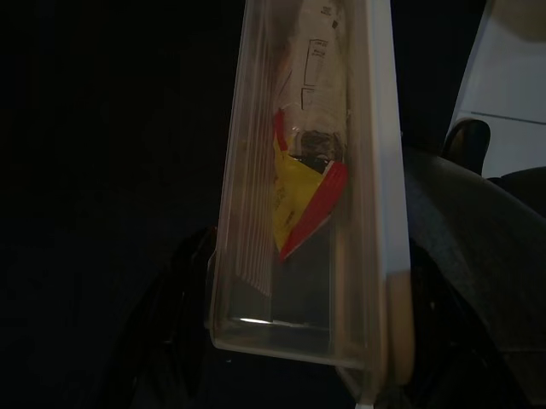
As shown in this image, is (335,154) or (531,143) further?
(531,143)

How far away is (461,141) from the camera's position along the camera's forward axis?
0.60 meters

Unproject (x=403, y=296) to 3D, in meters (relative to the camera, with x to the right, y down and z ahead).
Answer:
(0.031, 0.023, 0.088)

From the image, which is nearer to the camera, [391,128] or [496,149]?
[391,128]

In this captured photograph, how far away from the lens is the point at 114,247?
0.43 m

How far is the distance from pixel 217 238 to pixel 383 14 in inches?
4.06

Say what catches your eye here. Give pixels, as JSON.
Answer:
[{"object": "clear tub", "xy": [303, 294]}]

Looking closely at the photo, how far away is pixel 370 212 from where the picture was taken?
0.10 m

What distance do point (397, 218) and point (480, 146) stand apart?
1.961 ft

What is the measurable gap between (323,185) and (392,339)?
0.06 metres

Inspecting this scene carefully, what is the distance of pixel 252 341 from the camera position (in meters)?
0.10

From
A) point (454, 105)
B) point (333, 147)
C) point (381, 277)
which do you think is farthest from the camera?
point (454, 105)

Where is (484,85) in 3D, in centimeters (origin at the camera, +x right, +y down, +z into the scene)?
(34.9, -20.4, 58.8)

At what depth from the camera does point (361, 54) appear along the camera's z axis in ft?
0.40

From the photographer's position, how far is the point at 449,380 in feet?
0.25

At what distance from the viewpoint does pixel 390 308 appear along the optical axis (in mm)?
88

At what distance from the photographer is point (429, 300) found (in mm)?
81

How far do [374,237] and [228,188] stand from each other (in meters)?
0.07
